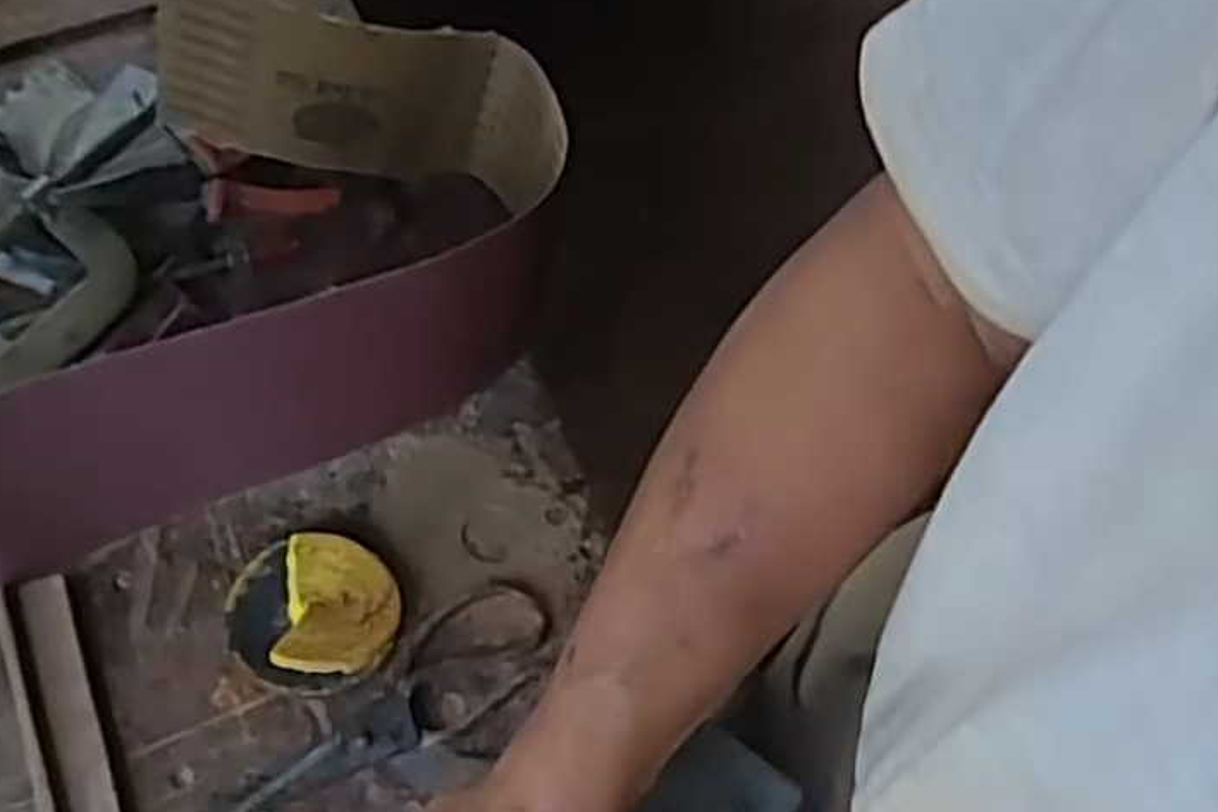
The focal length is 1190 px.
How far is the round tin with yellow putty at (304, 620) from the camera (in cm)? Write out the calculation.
Endpoints: (226, 610), (403, 610)
True size ≈ 9.5 cm
Apparent size = 403 − 226 = 177 px
Depth = focal length × true size ÷ apparent size = 1190 × 9.5 ÷ 177 = 63.9 cm
